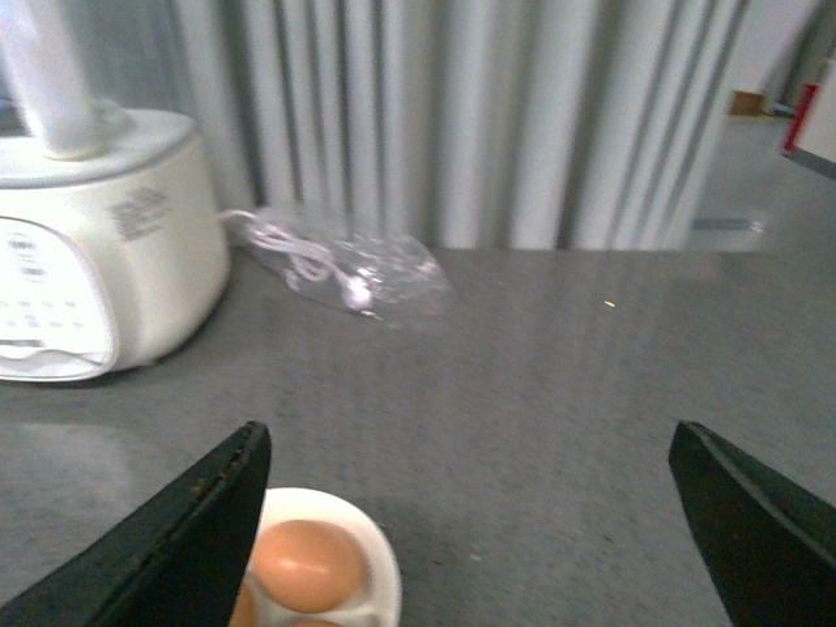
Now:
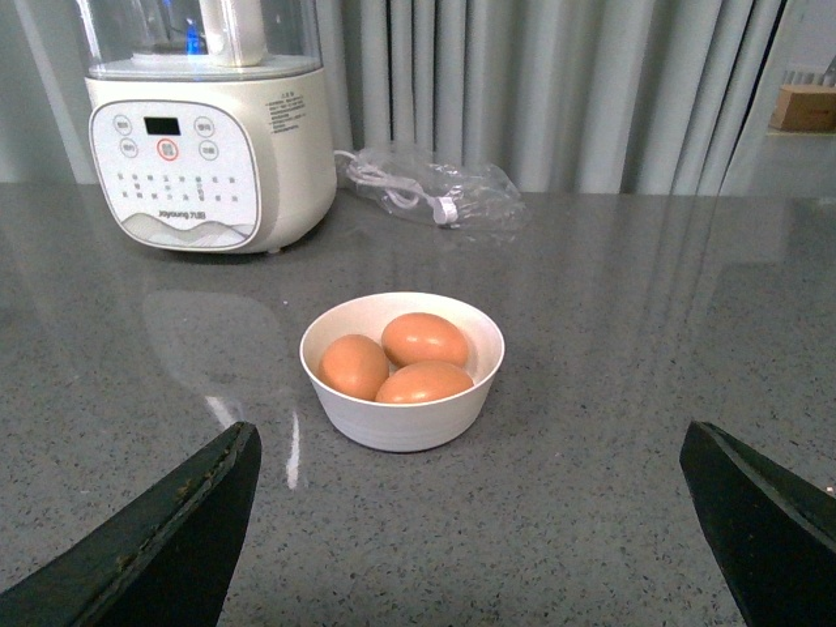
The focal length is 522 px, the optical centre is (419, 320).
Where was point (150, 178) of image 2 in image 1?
out of view
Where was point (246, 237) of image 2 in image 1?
[98, 365]
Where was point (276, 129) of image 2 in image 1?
[127, 237]
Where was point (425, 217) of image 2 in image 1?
[335, 299]
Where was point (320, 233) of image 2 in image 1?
[209, 325]
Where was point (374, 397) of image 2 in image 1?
out of view
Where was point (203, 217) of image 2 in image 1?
[39, 345]
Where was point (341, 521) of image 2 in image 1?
out of view
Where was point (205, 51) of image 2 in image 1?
[27, 134]
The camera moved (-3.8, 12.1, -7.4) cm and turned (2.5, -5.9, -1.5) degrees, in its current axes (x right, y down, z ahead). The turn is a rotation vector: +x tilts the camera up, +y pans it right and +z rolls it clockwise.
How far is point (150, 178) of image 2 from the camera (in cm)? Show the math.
Match in image 1: out of view, so can't triangulate
Estimated depth ≈ 45.4 cm
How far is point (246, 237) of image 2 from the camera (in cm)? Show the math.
Match in image 1: (98, 365)
Lens distortion: small
Corrected for the turn = (98, 365) rotated by (-2.5, 5.9, 1.5) degrees = (165, 378)
Disparity in y = 378 − 237 = 141 px
Pixels from centre = 378 − 320 = 58 px
Depth = (focal length × move down − pixels from centre × move ahead) ÷ disparity = (522 × 12.1 − 58 × (-7.4)) ÷ 141 = (6316.2 − (-429.2)) ÷ 141 = 6745.4 ÷ 141 = 47.8 cm
